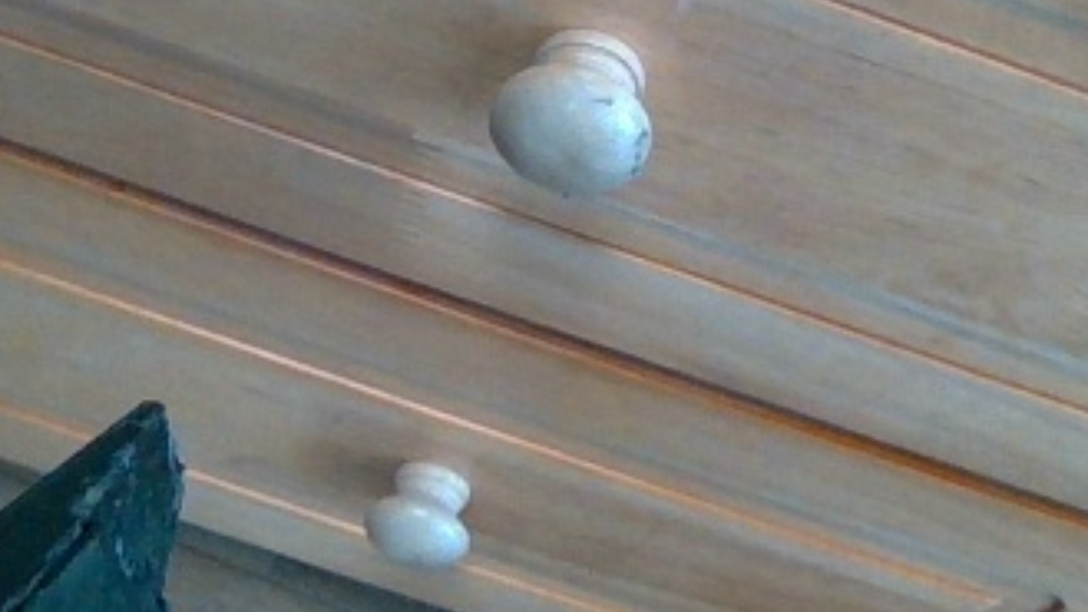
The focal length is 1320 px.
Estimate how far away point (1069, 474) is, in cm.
26.1
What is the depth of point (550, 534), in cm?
32.8
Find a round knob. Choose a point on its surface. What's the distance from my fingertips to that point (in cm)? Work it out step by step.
Where the fingertips would meet: pixel (694, 437), depth ≈ 10.0 cm
Round knob: pixel (570, 124), depth ≈ 19.5 cm
Forward = object depth - fingertip depth = 19.5 - 10.0 = 9.5 cm
Right of the fingertips ≈ -1.1 cm
Down from the fingertips ≈ -2.5 cm
Total distance = √(forward² + right² + down²) = √(9.5² + (-1.1)² + (-2.5)²) = 9.9 cm
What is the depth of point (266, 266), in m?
0.27
